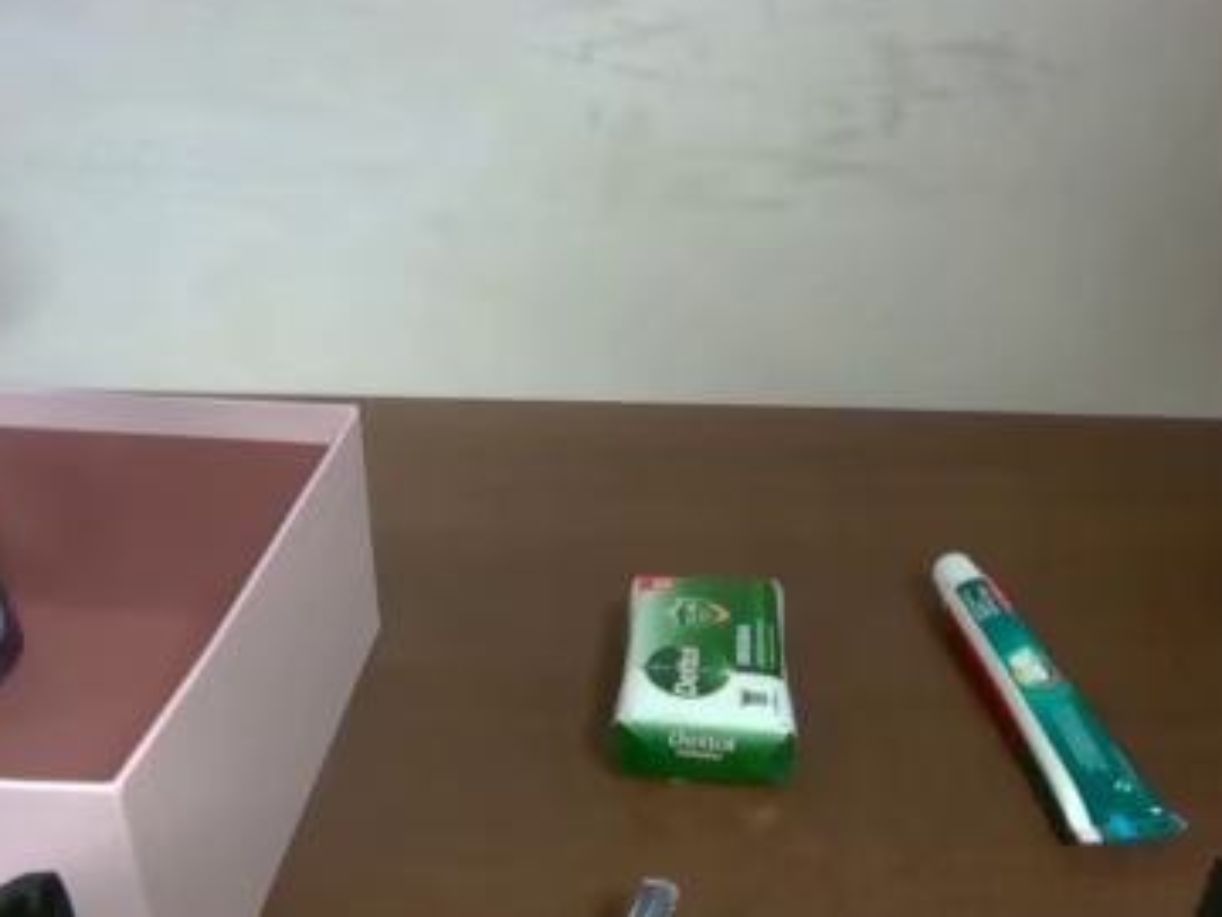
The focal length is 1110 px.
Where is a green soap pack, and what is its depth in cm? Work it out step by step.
Position in the image: (707, 704)
Opposite edges: (622, 680), (785, 680)
Apparent size = 785 - 622 = 163 px
Physical size ≈ 5.3 cm
Distance from the camera = focal length * physical size / apparent size = 1110 * 5.3 / 163 = 36.1 cm
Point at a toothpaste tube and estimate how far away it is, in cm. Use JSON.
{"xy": [1101, 793], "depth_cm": 33.9}
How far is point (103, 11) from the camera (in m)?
0.53
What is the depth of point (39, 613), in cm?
42.6
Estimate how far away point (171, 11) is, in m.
0.53
